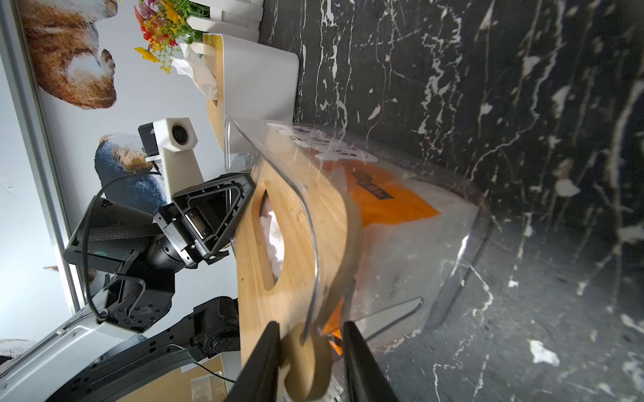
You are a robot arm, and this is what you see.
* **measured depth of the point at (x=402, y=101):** 16.2 cm
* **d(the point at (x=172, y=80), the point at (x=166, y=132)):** 42.8 cm
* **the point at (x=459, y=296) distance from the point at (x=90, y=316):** 42.6 cm
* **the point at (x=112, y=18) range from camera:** 48.9 cm
